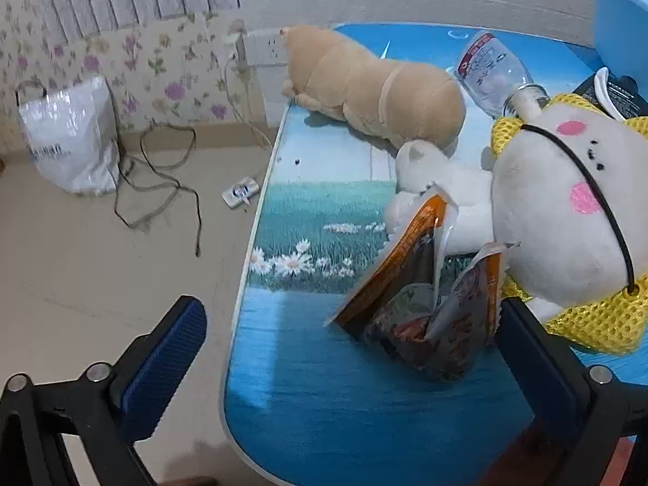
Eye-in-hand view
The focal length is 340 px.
If a printed copy of the photo were rotated by 180 degrees twice, where would the white bag at (69, 126) be, right or left?
left
If this photo were rotated a quarter turn clockwise, which part would the white bag at (69, 126) end up in, top or bottom?
top
